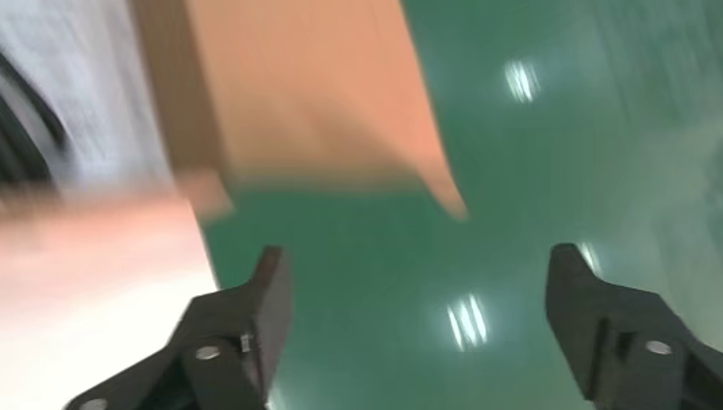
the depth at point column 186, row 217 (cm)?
Around 33.4 centimetres.

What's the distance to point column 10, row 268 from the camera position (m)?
Around 0.274 metres.

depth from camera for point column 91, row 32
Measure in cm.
Around 30.6 centimetres.

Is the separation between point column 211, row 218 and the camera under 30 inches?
Yes.

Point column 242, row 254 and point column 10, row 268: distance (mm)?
Around 119 millimetres.

